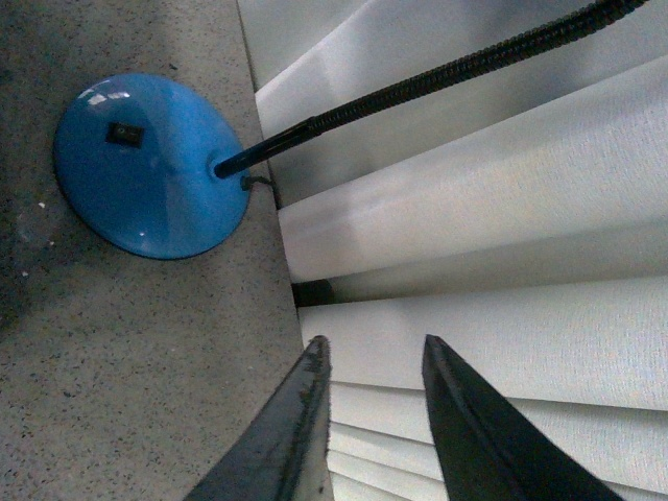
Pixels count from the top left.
Operator: How far is the white curtain at <502, 208> from where the picture was taken? Tell me briefly. If something is missing from the image, reply "NOT_FOUND".
Robot: 22.7 centimeters.
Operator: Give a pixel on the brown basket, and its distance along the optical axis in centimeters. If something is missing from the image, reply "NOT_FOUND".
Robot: NOT_FOUND
